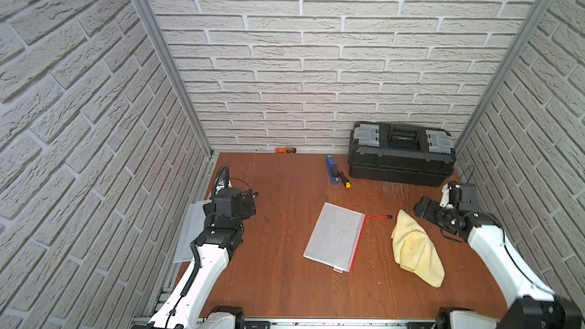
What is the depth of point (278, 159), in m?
1.209
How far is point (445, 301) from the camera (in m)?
0.824
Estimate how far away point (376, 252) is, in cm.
92.4
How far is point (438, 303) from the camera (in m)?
0.820
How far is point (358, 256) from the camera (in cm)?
91.4
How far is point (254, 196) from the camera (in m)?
1.065
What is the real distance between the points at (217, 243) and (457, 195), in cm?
59.7
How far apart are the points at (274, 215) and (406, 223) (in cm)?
50.5
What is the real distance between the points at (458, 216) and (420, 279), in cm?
34.6
